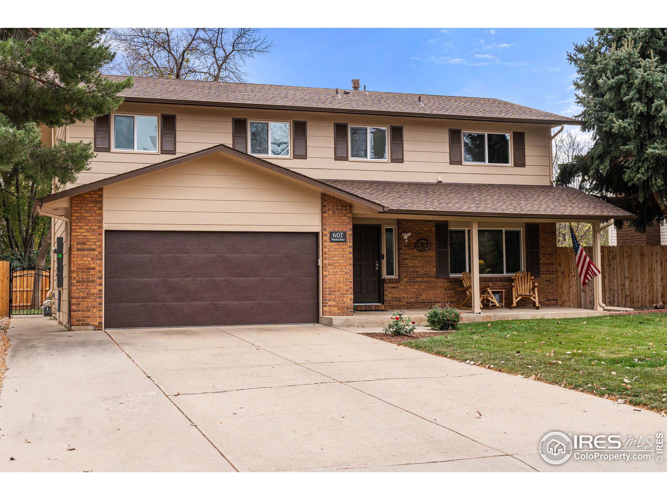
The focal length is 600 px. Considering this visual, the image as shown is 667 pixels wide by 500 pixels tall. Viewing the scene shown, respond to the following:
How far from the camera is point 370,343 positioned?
11.3m

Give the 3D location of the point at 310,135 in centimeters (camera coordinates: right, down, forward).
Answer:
(-64, -313, 1647)

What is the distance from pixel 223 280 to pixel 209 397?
727cm

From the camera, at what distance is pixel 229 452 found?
4.84 m

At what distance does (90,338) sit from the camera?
38.1 feet

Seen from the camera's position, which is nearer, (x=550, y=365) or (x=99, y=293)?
(x=550, y=365)

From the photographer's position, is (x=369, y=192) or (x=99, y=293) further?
(x=369, y=192)

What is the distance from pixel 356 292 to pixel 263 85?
23.1 feet

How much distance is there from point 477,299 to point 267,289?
17.4ft

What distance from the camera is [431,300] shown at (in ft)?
55.8

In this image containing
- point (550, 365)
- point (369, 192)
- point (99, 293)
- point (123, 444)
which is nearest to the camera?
point (123, 444)

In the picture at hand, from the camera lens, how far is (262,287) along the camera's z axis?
14.2 meters

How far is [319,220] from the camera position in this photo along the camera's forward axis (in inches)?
572

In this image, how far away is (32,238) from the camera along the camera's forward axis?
2886 cm

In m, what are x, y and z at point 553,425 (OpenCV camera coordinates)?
(2.06, 1.64, 5.66)

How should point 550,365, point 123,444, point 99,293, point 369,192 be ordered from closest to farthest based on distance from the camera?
point 123,444
point 550,365
point 99,293
point 369,192

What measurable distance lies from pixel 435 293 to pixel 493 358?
7.85 meters

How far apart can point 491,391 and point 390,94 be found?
45.3 feet

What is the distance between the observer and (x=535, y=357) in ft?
29.9

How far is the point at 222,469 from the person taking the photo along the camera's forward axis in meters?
4.46

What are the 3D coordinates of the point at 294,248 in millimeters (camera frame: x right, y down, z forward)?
(-939, -28, 14445)

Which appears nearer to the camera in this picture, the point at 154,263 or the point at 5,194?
the point at 154,263

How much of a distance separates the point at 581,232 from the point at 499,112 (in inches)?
959
